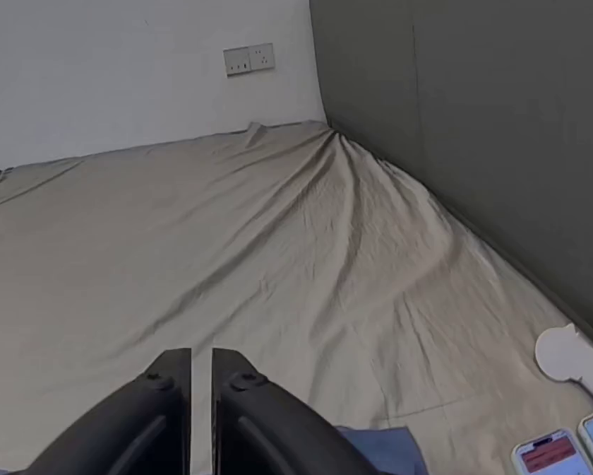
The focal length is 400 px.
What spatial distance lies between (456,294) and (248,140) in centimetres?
93.0

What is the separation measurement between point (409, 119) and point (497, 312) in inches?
17.63

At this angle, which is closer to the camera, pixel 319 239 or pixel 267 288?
pixel 267 288

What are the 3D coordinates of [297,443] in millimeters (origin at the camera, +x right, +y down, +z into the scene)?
(2, 39, 72)

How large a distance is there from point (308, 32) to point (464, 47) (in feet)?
3.039

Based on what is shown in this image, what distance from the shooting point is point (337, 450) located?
70 mm

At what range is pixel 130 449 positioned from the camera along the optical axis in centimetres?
6.6

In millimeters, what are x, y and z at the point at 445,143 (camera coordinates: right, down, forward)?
(272, -158, 689)

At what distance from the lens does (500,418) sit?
1.200 feet

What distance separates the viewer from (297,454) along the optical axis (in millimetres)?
69

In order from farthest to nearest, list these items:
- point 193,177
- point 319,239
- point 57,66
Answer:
1. point 57,66
2. point 193,177
3. point 319,239

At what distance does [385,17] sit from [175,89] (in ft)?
2.748

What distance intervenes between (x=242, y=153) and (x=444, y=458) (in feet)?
3.267

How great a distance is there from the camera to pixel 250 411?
81mm

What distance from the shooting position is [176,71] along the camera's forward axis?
4.198ft

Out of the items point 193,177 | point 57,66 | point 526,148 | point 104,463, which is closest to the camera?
point 104,463

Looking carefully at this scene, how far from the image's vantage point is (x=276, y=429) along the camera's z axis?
7.6 cm

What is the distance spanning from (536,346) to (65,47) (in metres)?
1.513

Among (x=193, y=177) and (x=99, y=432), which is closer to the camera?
(x=99, y=432)

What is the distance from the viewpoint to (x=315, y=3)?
1168 millimetres

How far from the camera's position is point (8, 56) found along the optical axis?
107.6 cm

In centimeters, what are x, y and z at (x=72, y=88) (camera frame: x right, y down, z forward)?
(-78.6, -53.1, 120.2)

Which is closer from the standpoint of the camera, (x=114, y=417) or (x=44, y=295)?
(x=114, y=417)
